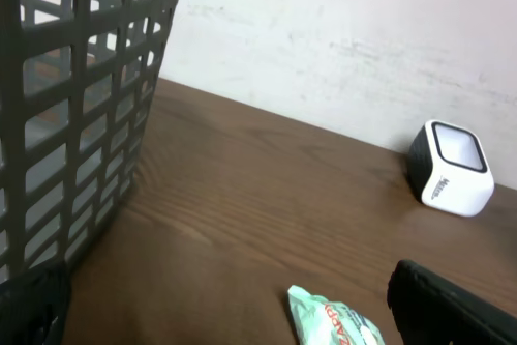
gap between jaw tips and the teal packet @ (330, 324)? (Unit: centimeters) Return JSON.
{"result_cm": 18.1}

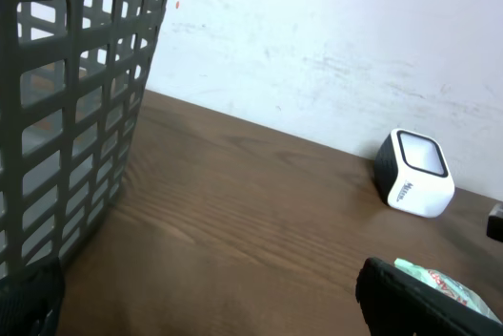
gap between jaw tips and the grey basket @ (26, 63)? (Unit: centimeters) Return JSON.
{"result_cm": 9.4}

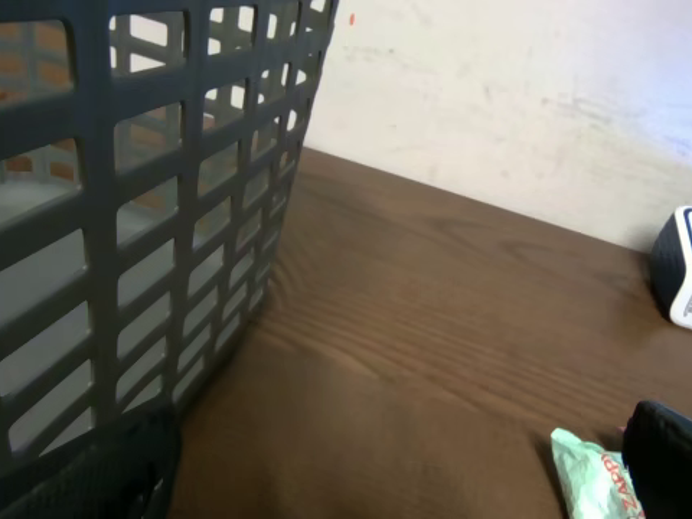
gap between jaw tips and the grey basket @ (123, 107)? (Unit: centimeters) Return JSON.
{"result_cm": 9.4}

